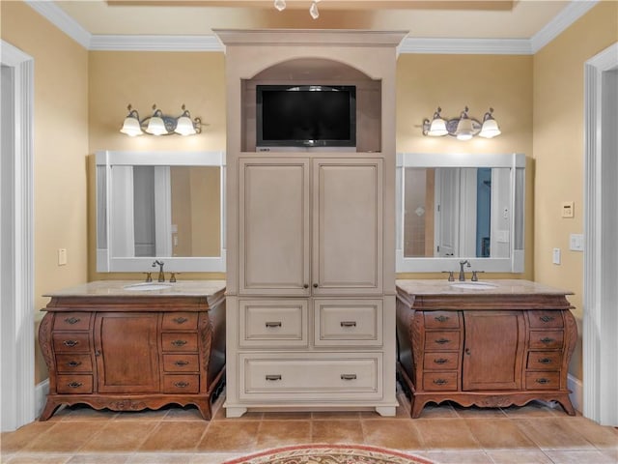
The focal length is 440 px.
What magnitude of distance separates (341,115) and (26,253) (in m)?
2.22

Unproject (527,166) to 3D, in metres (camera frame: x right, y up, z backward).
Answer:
(1.72, 0.51, -3.44)

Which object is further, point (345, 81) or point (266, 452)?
point (345, 81)

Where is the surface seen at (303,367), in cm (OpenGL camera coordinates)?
(-3, -87, -279)

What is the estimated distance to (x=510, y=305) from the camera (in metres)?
2.80

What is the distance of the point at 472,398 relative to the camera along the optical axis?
9.18 ft

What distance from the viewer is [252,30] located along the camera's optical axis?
2.72m

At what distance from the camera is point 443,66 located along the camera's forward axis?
3.43m

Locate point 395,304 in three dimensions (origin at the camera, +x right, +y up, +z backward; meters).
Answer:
(0.57, -0.48, -2.90)

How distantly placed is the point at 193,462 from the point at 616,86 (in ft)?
10.8

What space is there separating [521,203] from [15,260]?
11.7ft

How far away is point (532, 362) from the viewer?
2.81 meters

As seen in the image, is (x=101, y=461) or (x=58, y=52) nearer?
(x=101, y=461)

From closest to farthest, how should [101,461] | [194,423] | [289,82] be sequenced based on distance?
1. [101,461]
2. [194,423]
3. [289,82]

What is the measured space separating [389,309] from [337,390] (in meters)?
0.61

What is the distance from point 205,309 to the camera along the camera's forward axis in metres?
2.76

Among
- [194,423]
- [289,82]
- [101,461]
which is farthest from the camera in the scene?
[289,82]

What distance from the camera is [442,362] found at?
2.79 m

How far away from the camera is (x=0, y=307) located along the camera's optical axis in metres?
2.67

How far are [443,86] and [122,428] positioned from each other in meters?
3.30

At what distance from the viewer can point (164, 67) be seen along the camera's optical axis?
339cm

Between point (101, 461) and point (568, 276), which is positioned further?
point (568, 276)

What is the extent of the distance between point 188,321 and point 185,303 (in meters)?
0.12
